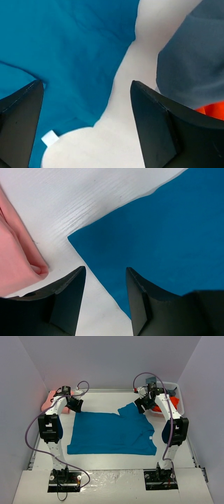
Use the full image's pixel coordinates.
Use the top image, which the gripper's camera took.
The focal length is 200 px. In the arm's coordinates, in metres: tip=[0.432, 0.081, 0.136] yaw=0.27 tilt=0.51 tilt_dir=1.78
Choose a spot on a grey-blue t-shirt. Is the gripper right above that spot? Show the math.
Grey-blue t-shirt: at (208, 48)
Where the gripper would land: (84, 40)
Error right in the image ≈ 0.095 m
Error up in the image ≈ 0.024 m (measured parallel to the ground, though from here the point appears below the landing spot)
Image right, in the arm's axes = (cos(yaw), sin(yaw)) = (cos(0.27), sin(0.27)) = (0.964, 0.267)
Image up, in the arm's axes = (-sin(yaw), cos(yaw)) = (-0.267, 0.964)
Move = error right · image right + error up · image up = 0.095 · (0.964, 0.267) + 0.024 · (-0.267, 0.964) = (0.085, 0.049) m
New position = tip + move = (0.432, 0.081) + (0.085, 0.049) = (0.517, 0.130) m
Length of the move = √(0.085² + 0.049²) = 0.098 m
Lined up (within 0.02 m)? 0.098 ≥ 0.02, so no
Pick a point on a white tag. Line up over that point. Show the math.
White tag: at (49, 139)
Where the gripper would land: (84, 40)
Error right in the image ≈ -0.061 m
Error up in the image ≈ -0.169 m
Image right, in the arm's axes = (cos(yaw), sin(yaw)) = (cos(0.27), sin(0.27)) = (0.964, 0.267)
Image up, in the arm's axes = (-sin(yaw), cos(yaw)) = (-0.267, 0.964)
Move = error right · image right + error up · image up = -0.061 · (0.964, 0.267) + (-0.169) · (-0.267, 0.964) = (-0.014, -0.179) m
New position = tip + move = (0.432, 0.081) + (-0.014, -0.179) = (0.418, -0.098) m
Length of the move = √((-0.014)² + (-0.179)²) = 0.180 m
Already lined up (within 0.02 m)? 0.180 ≥ 0.02, so no
